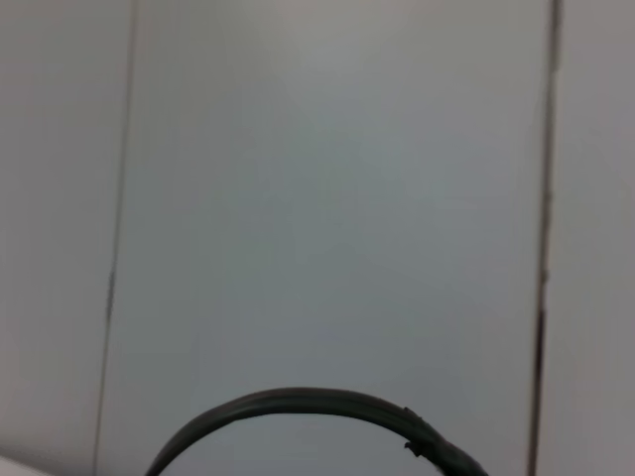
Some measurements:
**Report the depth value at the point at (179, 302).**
about 54.3 centimetres

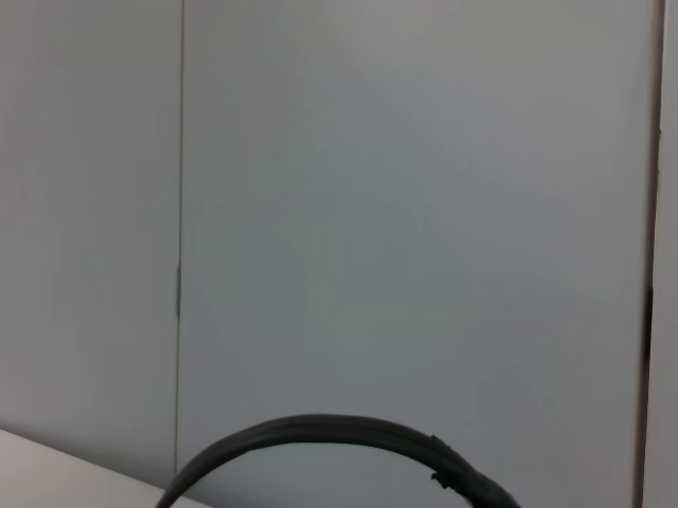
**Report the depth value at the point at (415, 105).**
about 44.7 centimetres

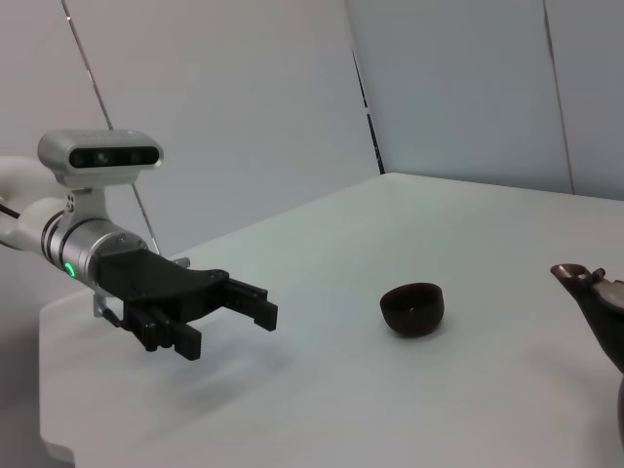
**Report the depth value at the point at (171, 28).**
about 84.1 centimetres

